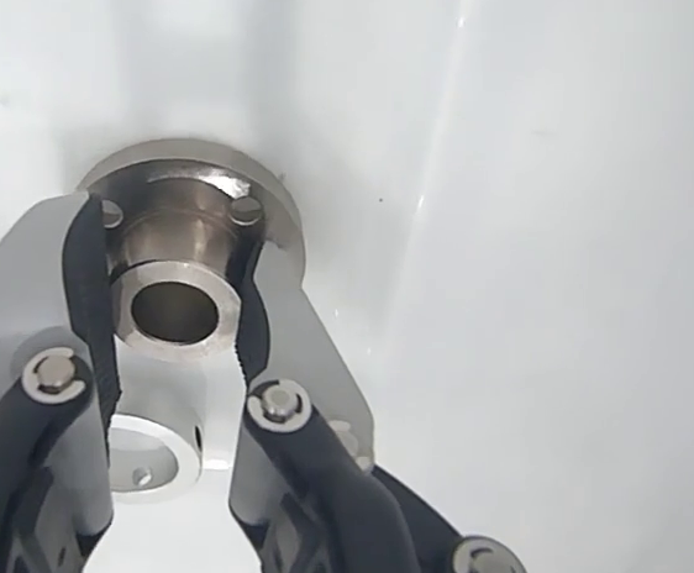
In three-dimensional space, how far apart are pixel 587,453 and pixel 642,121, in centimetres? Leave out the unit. 12.2
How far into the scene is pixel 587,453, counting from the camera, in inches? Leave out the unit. 8.7
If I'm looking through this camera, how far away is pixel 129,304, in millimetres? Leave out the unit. 120
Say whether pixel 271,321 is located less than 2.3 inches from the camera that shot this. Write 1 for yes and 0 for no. 0
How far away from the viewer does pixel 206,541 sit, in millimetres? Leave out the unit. 240
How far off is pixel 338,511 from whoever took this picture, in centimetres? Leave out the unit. 7.8
